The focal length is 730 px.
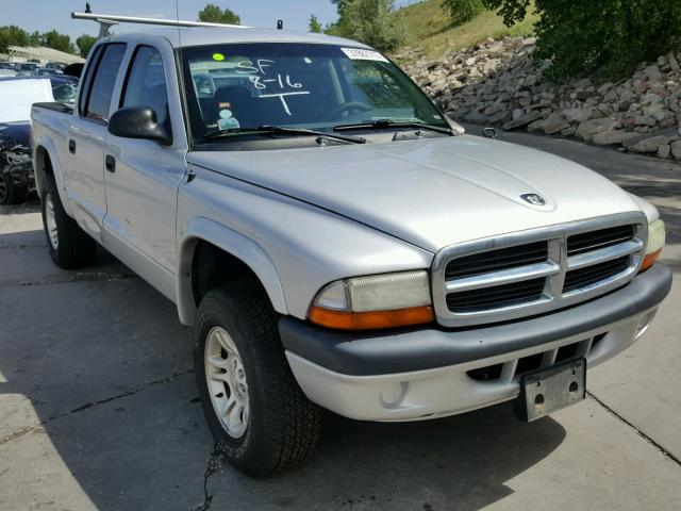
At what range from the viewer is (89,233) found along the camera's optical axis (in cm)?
506

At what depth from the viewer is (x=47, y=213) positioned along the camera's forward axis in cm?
631

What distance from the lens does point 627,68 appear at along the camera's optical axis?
49.4ft

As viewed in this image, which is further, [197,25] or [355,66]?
[197,25]

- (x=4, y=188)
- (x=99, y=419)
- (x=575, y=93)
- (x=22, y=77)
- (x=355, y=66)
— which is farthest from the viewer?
(x=575, y=93)

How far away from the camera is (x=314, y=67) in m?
4.05

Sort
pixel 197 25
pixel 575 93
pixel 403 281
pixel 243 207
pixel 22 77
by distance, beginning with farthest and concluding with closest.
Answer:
1. pixel 575 93
2. pixel 22 77
3. pixel 197 25
4. pixel 243 207
5. pixel 403 281

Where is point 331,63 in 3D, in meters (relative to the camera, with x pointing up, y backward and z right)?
(1.10, -4.18, -0.05)

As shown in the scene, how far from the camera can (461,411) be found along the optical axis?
266 cm

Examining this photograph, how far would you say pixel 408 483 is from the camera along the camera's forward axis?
10.1 feet

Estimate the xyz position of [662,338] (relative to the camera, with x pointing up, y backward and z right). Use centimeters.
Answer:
(-52, -457, 203)

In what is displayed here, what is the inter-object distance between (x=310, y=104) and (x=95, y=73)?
2086 mm

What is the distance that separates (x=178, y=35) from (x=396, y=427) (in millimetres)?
2428

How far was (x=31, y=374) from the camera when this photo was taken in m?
4.20

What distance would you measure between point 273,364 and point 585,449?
61.7 inches

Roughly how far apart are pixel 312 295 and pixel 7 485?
1.67 meters

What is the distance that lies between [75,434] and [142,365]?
828 millimetres

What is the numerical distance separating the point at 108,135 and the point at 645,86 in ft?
40.4

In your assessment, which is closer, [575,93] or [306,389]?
[306,389]

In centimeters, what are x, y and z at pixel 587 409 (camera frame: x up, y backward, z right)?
(-79, -371, 126)

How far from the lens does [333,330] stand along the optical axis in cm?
252

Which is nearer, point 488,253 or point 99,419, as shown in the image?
point 488,253

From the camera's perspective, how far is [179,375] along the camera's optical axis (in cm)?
416
